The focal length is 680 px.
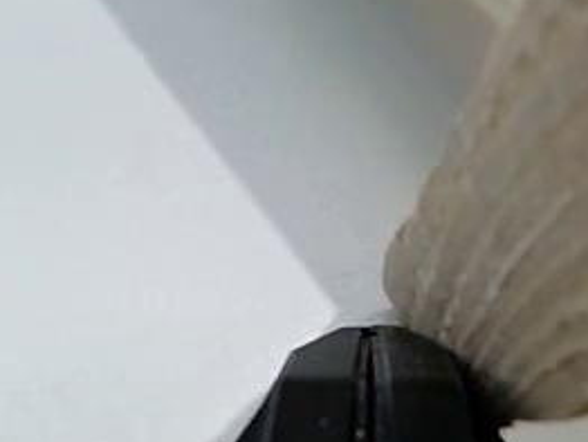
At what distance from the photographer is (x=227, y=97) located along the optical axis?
130 mm

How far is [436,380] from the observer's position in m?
0.070

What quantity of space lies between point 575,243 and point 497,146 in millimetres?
12

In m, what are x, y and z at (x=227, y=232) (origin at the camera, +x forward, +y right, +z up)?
(0.115, -0.011, -0.002)

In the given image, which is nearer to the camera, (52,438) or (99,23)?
(52,438)

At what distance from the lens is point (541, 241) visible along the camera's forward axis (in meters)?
0.064

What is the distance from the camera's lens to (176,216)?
116 mm

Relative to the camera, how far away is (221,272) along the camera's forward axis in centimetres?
11.1

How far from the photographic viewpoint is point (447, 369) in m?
0.072

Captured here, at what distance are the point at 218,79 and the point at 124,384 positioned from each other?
2.35 inches

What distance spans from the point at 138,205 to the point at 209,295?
2.1cm

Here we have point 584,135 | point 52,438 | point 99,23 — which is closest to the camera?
point 584,135

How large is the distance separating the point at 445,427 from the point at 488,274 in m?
0.017

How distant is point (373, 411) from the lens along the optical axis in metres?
0.069

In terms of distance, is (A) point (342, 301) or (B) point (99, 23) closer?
(A) point (342, 301)

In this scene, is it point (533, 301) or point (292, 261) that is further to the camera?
point (292, 261)

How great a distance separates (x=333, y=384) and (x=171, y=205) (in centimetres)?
5.6

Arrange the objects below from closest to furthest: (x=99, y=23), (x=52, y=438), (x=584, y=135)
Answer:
(x=584, y=135)
(x=52, y=438)
(x=99, y=23)

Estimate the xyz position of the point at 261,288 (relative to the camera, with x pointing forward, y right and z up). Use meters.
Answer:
(0.109, -0.005, -0.011)

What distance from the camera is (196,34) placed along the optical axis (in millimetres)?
139

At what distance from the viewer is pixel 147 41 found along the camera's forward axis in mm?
138

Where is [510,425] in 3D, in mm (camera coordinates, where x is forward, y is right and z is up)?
(73, 25, -23)
